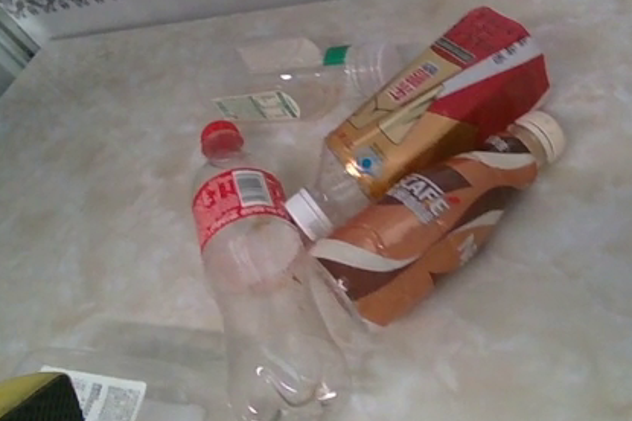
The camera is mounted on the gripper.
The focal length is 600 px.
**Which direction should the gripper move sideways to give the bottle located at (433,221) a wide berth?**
left

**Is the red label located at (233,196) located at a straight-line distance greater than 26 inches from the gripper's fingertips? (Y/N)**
N

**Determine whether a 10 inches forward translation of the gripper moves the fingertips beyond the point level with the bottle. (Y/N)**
Y

